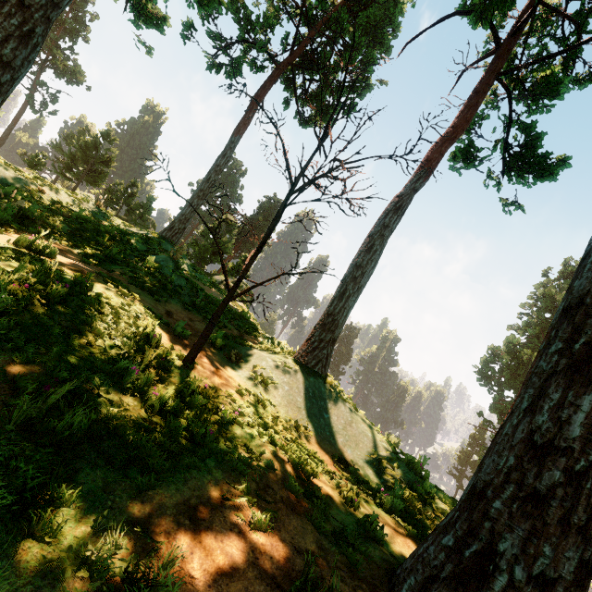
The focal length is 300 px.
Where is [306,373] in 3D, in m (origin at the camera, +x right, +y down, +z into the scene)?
(0.30, 2.21, 8.47)

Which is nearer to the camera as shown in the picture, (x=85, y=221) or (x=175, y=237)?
(x=85, y=221)

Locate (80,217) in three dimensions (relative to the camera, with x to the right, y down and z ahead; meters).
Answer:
(-8.24, -2.98, 11.30)

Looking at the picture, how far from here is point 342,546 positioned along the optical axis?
12.0ft

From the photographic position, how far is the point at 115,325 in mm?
5301

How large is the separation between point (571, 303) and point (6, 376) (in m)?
6.42

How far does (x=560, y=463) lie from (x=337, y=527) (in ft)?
9.28

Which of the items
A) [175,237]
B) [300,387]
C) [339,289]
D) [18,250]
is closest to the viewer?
[18,250]

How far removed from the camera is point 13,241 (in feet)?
19.5

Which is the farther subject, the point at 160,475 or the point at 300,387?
the point at 300,387

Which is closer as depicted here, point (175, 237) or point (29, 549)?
point (29, 549)

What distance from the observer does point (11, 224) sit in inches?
297

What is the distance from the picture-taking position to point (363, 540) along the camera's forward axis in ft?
13.5

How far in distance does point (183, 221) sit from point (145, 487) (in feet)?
52.4

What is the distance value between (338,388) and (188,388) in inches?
180

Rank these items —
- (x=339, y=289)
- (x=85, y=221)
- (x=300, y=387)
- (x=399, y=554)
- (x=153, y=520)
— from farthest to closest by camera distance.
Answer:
(x=85, y=221), (x=339, y=289), (x=300, y=387), (x=399, y=554), (x=153, y=520)

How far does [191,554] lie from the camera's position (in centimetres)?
271

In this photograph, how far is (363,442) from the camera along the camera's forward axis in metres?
7.54

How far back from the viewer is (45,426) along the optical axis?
8.96 feet

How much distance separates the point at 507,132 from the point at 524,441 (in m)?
14.5

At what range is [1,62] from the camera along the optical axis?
5.90 metres

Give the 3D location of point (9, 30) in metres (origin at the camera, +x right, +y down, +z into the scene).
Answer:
(-5.70, -5.30, 5.89)

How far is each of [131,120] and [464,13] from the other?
8632 cm
